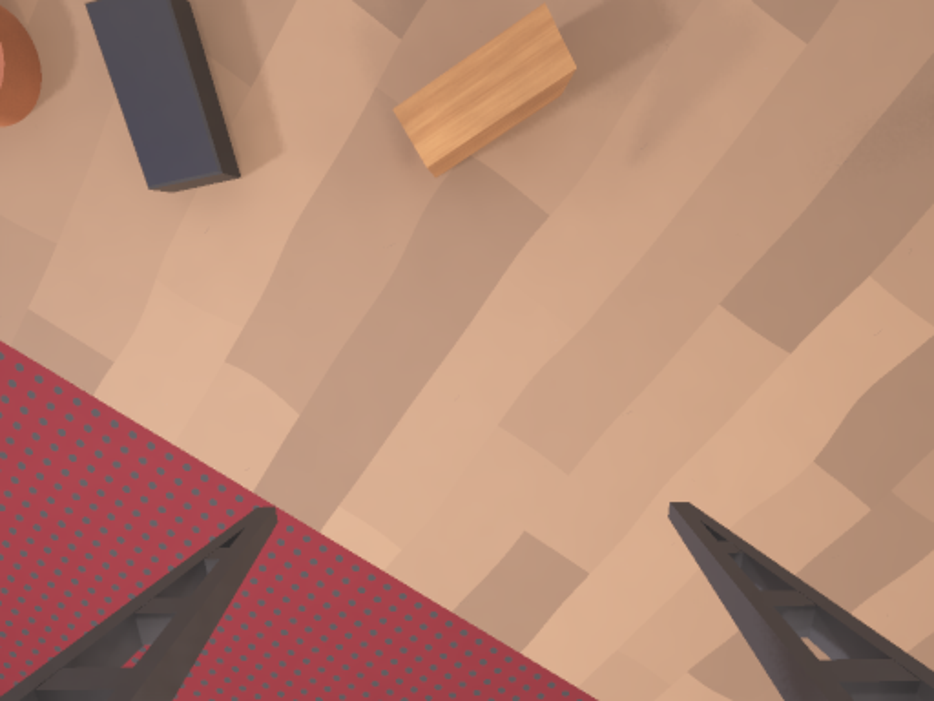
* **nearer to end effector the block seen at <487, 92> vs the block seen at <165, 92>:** The block seen at <487, 92>.
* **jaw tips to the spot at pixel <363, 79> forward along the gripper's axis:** 6.5 in.
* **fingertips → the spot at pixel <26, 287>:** 12.2 in.
